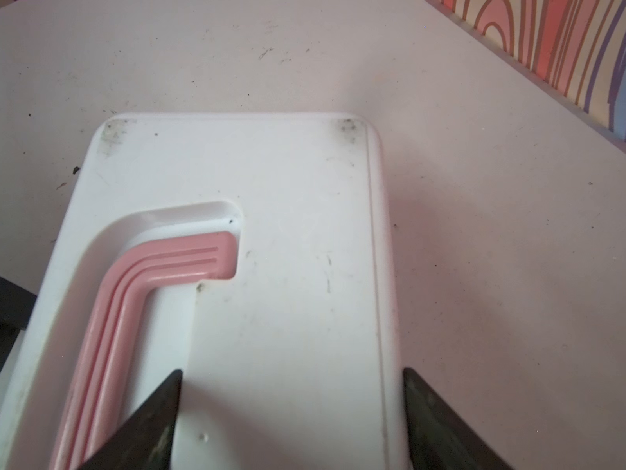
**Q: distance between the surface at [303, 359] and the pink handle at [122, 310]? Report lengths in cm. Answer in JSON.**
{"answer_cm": 6.7}

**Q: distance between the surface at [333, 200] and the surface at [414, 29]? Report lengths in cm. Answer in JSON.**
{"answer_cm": 33.2}

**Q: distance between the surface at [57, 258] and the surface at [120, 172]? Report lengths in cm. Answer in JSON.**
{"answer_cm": 3.8}

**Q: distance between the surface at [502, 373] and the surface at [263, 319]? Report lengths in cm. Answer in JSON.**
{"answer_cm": 20.8}

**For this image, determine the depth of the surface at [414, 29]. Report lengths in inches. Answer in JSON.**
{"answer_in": 12.9}

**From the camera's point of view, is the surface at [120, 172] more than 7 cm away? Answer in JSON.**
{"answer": true}

